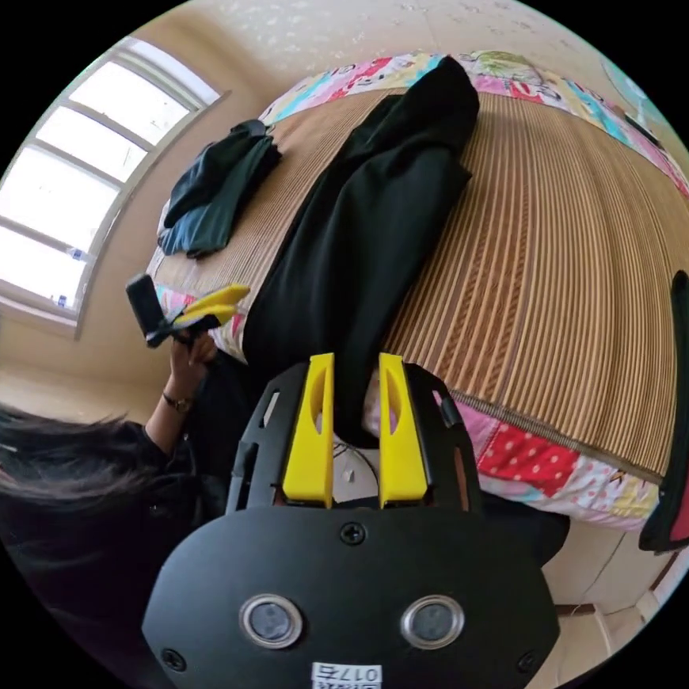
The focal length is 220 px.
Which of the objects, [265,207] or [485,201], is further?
[265,207]

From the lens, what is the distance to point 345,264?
0.847 ft

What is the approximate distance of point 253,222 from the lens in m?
0.40

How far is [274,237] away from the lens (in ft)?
1.17

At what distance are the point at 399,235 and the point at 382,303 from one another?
0.285ft

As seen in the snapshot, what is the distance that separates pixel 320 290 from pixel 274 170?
0.44m

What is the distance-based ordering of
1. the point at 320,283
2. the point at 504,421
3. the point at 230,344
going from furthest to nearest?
1. the point at 230,344
2. the point at 320,283
3. the point at 504,421

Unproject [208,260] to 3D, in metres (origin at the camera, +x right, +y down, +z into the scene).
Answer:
(-0.321, -0.204, 0.452)

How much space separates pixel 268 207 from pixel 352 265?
0.930 feet

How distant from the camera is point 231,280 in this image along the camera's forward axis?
38.0 cm

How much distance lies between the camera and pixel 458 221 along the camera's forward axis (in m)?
0.23

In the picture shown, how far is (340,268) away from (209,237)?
1.217ft

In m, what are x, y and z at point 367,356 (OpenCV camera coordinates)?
(0.024, 0.013, 0.230)

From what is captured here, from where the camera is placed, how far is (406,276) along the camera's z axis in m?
0.23

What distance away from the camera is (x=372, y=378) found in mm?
232

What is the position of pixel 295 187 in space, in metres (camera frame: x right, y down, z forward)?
(-0.098, -0.315, 0.379)

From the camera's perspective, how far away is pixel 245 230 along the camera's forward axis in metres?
0.41

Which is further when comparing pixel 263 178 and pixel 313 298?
pixel 263 178

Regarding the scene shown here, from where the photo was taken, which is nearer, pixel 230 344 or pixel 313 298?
pixel 313 298

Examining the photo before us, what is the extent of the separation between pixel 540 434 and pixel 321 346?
250mm

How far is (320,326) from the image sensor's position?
0.825ft

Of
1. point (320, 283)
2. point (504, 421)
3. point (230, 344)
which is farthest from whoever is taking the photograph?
point (230, 344)

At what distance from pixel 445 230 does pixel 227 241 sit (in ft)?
1.44
